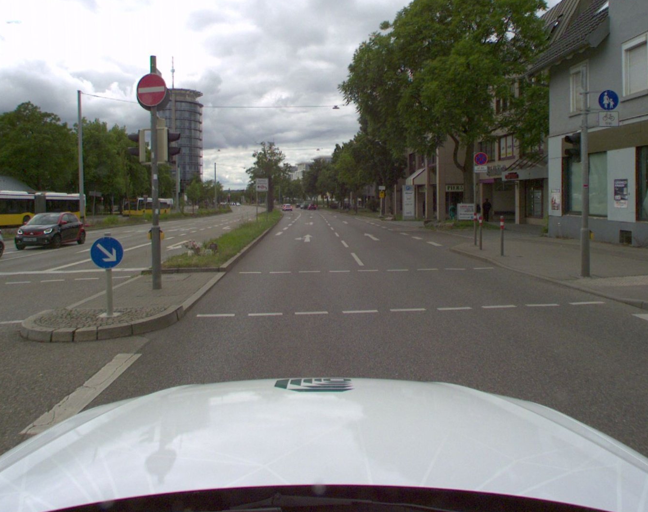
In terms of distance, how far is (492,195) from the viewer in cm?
3753

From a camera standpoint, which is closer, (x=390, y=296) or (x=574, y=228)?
(x=390, y=296)

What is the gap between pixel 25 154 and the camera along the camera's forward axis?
4843 cm

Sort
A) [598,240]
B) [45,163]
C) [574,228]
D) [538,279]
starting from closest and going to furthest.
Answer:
1. [538,279]
2. [598,240]
3. [574,228]
4. [45,163]

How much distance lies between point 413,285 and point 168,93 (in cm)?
580

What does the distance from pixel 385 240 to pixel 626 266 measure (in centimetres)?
1026

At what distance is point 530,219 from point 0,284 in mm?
28844

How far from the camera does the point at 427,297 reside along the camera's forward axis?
25.3 ft

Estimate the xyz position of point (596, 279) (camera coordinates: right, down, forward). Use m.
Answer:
(5.01, 0.40, 8.94)

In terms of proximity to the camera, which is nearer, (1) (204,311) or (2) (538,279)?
(1) (204,311)

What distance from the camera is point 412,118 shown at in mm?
23428

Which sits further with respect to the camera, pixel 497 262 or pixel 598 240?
pixel 598 240

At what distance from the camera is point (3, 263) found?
564 inches

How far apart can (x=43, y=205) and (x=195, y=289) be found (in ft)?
134

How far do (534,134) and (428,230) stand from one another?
7519mm

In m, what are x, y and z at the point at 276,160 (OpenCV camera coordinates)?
(-7.32, -14.23, 68.87)

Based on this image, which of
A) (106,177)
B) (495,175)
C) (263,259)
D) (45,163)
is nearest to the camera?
(263,259)

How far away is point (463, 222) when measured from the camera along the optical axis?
2563 centimetres

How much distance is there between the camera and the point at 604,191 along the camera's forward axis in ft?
50.2

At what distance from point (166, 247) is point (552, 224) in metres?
15.2

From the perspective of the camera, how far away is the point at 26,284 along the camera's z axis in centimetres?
974

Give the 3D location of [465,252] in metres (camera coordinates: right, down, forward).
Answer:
(4.14, -0.14, 14.11)

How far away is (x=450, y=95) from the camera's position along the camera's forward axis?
21.6m
